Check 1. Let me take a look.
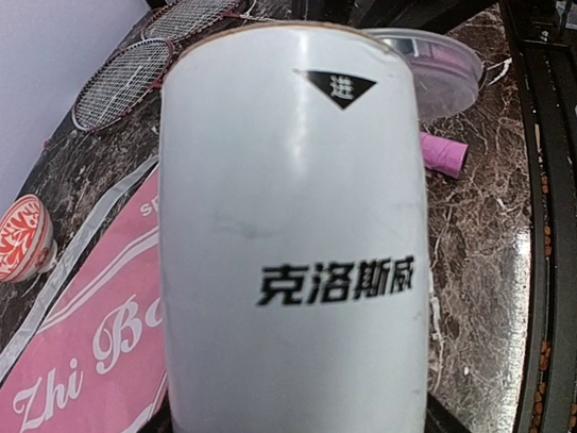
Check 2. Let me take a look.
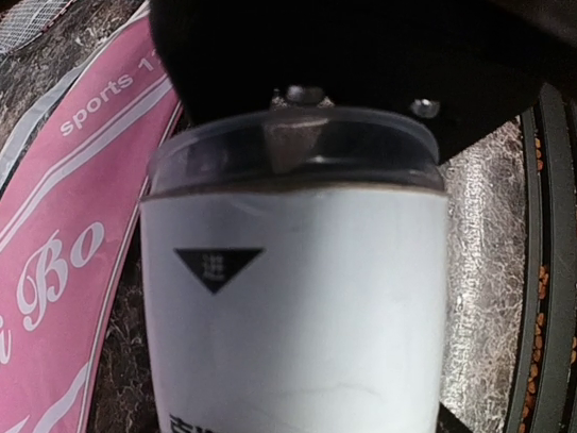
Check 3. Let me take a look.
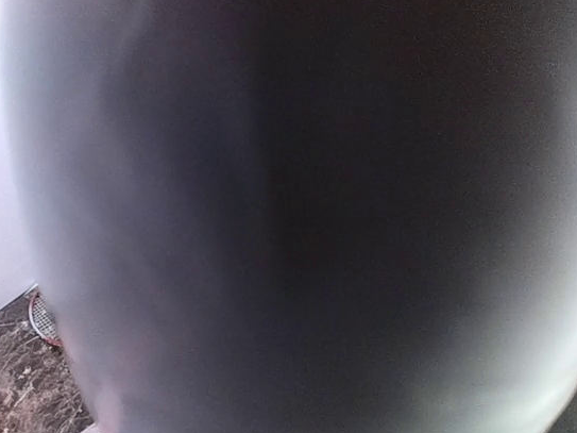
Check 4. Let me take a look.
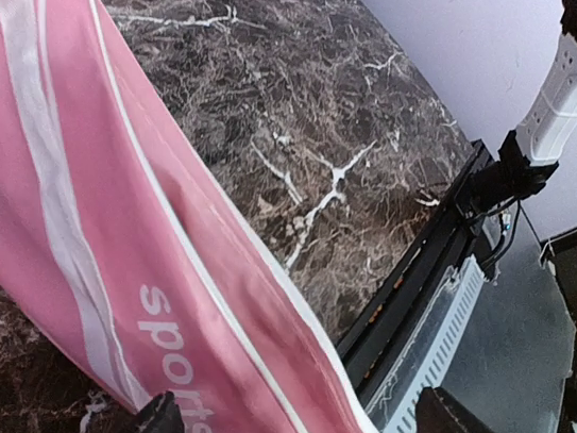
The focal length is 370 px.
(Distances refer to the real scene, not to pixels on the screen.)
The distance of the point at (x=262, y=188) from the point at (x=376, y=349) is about 6.8 inches.
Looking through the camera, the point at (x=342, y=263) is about 12.7 inches away.
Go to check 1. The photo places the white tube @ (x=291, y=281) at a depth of 1.9 inches.
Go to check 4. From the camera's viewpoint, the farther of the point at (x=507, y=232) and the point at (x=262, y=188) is the point at (x=507, y=232).
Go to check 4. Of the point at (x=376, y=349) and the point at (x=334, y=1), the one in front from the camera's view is the point at (x=376, y=349).
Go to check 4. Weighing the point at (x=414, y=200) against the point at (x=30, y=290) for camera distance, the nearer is the point at (x=30, y=290).
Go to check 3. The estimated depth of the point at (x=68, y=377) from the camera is 15.8 inches.
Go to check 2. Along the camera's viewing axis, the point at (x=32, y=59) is 13.3 inches out.
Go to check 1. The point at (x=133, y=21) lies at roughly 28.6 inches from the camera.
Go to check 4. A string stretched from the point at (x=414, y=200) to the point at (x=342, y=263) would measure 6.6 inches.
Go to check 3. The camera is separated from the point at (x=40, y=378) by 15.3 inches.
